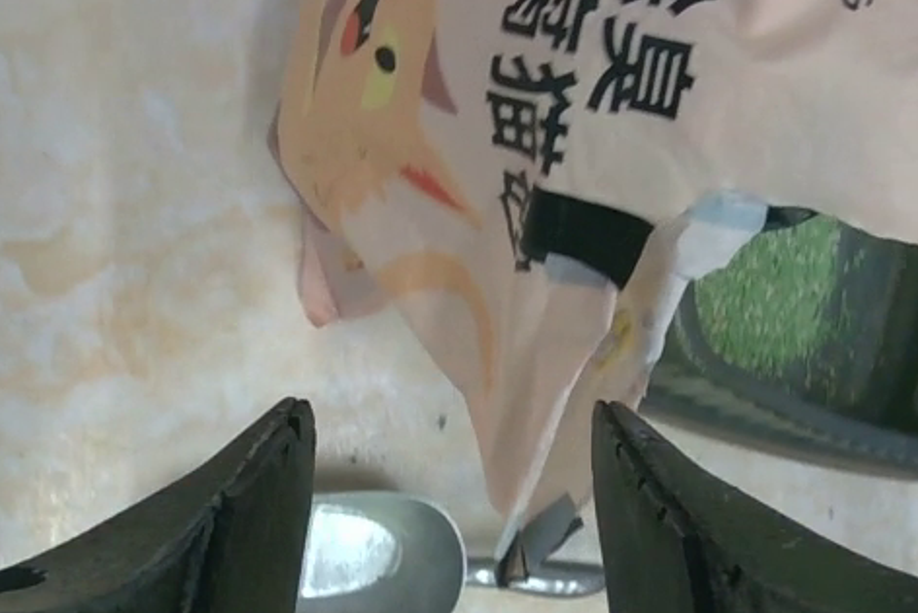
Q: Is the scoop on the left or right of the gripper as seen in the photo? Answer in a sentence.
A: From the hand's current position, the scoop is to the left.
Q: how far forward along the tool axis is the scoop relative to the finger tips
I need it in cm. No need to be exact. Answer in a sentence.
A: Ignoring sideways offset, the scoop is ahead of the fingertips along the tool axis by 10 centimetres.
